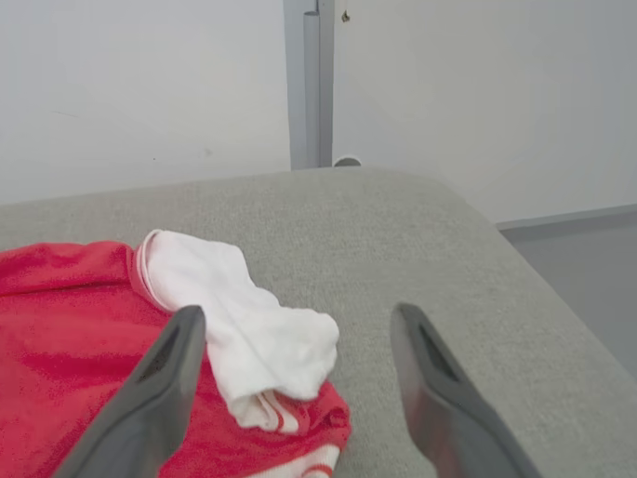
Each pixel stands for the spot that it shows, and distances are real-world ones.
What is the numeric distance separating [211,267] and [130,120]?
32.6cm

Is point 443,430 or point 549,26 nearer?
point 443,430

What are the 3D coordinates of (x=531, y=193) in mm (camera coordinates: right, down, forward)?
(373, -79, 834)

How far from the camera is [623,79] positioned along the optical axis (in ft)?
2.418

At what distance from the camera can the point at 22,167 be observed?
486 mm

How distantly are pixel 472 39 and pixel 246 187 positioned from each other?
16.35 inches

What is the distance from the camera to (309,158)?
64.8 centimetres

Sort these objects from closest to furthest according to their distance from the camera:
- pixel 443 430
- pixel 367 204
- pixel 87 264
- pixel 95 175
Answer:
pixel 443 430
pixel 87 264
pixel 367 204
pixel 95 175

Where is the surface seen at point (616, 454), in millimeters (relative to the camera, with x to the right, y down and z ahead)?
(135, 98, 215)

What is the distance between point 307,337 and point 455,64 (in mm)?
545

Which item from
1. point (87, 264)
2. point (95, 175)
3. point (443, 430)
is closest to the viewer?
point (443, 430)

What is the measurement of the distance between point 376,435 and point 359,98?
498 millimetres

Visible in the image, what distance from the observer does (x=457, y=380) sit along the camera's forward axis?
84mm

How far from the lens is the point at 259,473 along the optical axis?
0.609ft

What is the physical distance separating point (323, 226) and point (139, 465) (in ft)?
0.916

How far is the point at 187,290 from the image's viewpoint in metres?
0.224

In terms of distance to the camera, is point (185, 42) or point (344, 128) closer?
point (185, 42)

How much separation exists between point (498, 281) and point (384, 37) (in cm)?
39.4

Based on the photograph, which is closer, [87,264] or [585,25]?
[87,264]

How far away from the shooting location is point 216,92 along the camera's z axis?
1.659ft

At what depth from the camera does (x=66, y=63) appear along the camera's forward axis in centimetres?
44.0

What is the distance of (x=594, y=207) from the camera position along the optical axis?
35.60 inches

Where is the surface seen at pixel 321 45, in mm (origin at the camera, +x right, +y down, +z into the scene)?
(2, -237, 561)
